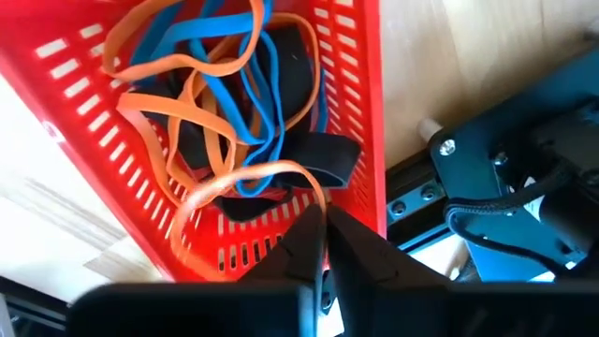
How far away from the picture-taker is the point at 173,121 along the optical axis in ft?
0.424

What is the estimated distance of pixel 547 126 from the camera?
0.509ft

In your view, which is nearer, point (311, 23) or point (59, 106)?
point (59, 106)

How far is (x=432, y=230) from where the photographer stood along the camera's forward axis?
0.218 m

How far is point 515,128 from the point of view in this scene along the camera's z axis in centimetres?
17.0

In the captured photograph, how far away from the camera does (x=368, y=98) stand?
4.50 inches

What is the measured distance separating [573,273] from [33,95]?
0.235 meters

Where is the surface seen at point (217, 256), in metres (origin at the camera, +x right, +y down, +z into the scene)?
(-0.047, 0.053, 0.179)

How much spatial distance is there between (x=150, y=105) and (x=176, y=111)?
1.0 centimetres

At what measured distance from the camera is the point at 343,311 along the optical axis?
85mm

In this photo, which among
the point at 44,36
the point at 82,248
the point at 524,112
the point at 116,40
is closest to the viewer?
the point at 44,36

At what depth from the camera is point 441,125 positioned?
0.194 metres

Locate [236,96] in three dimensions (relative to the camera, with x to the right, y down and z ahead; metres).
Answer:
(-0.027, -0.031, 0.132)

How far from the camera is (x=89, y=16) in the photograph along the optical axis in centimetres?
11.8

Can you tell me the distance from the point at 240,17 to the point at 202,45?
2.1 centimetres

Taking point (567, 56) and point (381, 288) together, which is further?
point (567, 56)

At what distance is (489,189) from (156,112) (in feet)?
0.660
